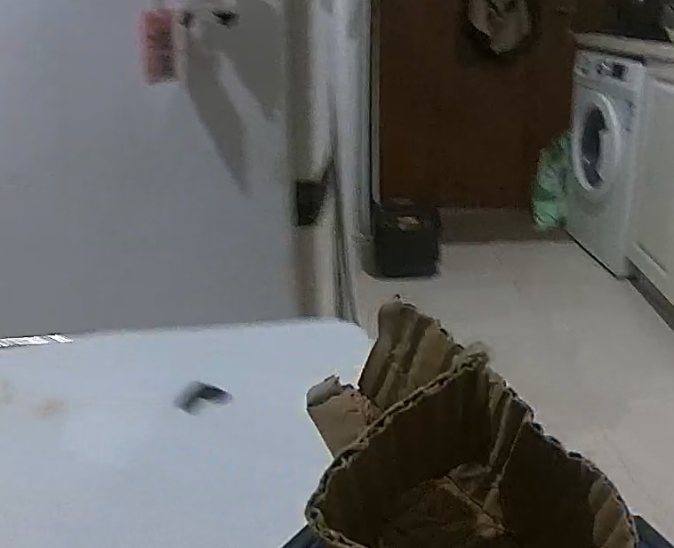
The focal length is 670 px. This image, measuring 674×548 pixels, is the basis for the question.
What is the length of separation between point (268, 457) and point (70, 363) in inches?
7.14

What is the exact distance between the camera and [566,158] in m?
2.78

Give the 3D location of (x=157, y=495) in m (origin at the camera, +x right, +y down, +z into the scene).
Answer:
(-0.086, 0.098, 0.286)

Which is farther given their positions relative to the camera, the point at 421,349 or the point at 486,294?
the point at 486,294

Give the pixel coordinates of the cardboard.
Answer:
(472, 508)

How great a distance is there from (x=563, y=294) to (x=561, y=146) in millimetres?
851

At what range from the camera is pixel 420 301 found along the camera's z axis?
7.441 ft

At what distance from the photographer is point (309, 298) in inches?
40.64

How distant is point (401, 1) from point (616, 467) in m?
2.18

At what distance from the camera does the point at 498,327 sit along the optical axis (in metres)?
2.06

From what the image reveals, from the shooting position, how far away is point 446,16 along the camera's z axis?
2782mm

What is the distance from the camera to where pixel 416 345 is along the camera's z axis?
0.15 metres

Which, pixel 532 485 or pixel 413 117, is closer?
pixel 532 485

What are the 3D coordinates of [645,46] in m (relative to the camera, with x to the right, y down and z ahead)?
(1.001, -0.813, 1.998)

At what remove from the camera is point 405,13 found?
2771 millimetres

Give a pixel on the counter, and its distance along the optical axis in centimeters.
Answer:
[36, 436], 33.8 centimeters

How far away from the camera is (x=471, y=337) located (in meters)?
2.00

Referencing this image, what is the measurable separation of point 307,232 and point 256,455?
2.318 feet

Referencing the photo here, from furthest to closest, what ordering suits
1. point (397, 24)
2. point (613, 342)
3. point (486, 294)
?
point (397, 24) → point (486, 294) → point (613, 342)
